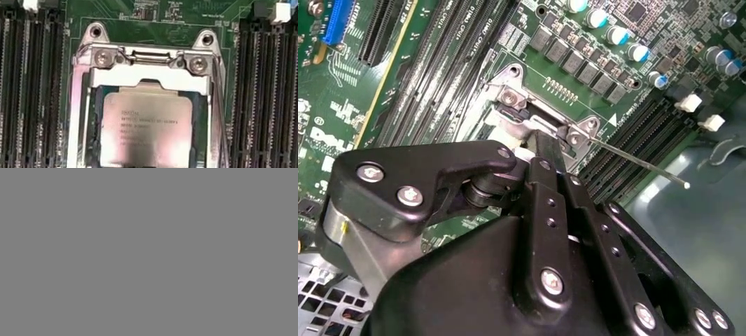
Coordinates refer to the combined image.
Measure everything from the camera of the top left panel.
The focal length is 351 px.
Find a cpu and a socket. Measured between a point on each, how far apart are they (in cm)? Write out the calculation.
Cpu: pixel (145, 129), depth ≈ 16.9 cm
Socket: pixel (145, 58), depth ≈ 17.1 cm
Gap in the image plane ≈ 3.4 cm
Depth gap = 17.1 - 16.9 = 0.2 cm
Straight-line distance = sqrt(gap in the image plane^2 + depth gap^2) = sqrt(3.4^2 + 0.2^2) = 3.4 cm
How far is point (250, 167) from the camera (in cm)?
17.4
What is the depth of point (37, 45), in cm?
17.4
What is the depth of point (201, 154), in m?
0.174
